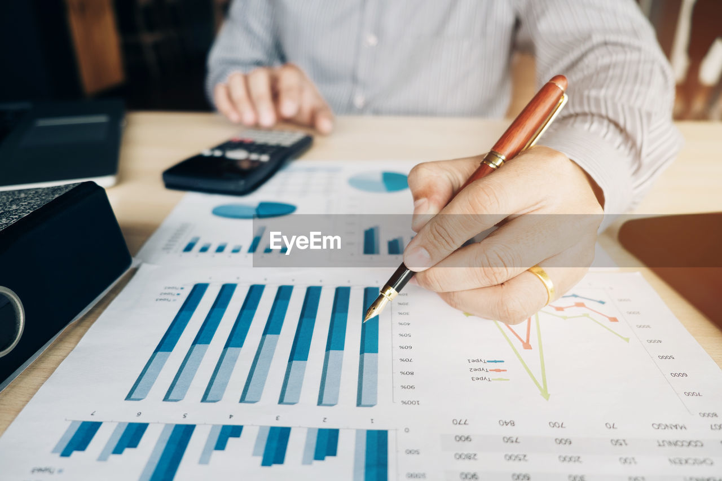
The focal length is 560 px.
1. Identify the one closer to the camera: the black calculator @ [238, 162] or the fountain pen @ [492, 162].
The fountain pen, by the look of it.
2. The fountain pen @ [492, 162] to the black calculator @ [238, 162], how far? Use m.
I get 0.180 m.
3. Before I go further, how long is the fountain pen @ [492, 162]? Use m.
That's around 0.148 m.
